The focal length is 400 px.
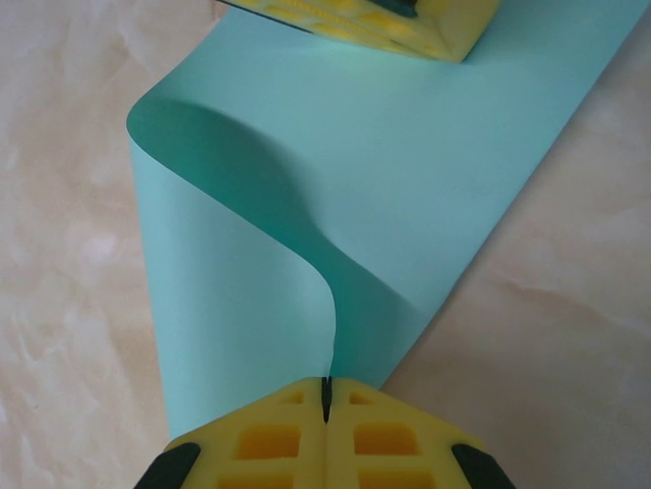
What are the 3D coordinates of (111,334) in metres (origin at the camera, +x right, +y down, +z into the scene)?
(-0.068, 0.027, 0.126)

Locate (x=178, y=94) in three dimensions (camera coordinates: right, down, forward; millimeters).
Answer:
(-42, -44, 114)

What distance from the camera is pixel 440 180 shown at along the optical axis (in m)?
0.092

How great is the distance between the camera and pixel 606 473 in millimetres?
82

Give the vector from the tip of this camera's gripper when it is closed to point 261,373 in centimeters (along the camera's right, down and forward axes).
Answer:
(-1.7, -0.4, 0.7)

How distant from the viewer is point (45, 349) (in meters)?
0.135

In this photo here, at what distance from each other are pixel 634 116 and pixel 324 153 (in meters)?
0.068

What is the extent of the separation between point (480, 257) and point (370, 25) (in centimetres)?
5.5

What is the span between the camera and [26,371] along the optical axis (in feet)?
0.449

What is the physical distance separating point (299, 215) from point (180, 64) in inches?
2.56

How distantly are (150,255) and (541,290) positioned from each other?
0.105 metres

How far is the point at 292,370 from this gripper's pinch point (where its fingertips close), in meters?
0.012

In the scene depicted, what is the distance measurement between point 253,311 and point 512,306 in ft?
0.203

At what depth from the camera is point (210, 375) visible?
104mm

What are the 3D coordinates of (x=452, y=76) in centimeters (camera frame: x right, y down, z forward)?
(3.0, -4.0, 9.3)

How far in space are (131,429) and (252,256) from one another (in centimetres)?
6.9

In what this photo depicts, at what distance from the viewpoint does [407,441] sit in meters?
0.071

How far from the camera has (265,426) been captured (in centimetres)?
7.1

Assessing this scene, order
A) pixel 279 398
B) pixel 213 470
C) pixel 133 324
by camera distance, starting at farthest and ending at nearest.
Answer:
pixel 133 324, pixel 279 398, pixel 213 470

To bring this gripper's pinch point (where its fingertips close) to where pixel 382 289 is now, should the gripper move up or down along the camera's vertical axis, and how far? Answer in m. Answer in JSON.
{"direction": "up", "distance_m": 0.026}

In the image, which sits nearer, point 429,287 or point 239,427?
point 239,427

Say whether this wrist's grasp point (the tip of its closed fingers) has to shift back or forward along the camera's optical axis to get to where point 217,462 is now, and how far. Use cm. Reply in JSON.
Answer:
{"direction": "back", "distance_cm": 3.3}

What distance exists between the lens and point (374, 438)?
0.072 meters

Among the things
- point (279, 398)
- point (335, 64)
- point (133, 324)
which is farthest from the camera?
point (133, 324)

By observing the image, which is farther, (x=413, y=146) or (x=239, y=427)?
(x=413, y=146)

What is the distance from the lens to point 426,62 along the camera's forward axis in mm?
96

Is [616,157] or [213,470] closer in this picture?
[213,470]
